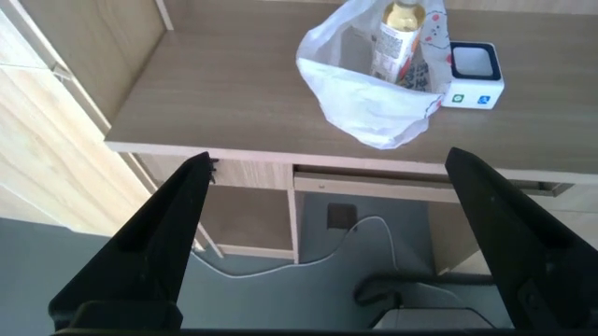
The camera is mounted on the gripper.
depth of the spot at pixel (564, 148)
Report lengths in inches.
The camera depth at the spot at pixel (564, 148) is 20.1 inches.

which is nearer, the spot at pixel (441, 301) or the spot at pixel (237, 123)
Of the two, the spot at pixel (441, 301) and the spot at pixel (237, 123), the one nearest the camera is the spot at pixel (237, 123).

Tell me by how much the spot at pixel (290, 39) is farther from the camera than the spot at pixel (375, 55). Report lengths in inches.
The offset in depth of the spot at pixel (290, 39) relative to the spot at pixel (375, 55) is 5.1 inches.

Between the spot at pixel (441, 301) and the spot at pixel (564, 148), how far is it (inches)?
Going straight from the spot at pixel (564, 148) to the spot at pixel (441, 301) covers 28.4 inches.

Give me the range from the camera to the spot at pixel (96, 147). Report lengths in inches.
The picture puts the spot at pixel (96, 147) at a depth of 24.1 inches.

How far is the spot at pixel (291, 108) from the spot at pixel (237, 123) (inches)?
The spot at pixel (291, 108) and the spot at pixel (237, 123) are 3.9 inches apart.

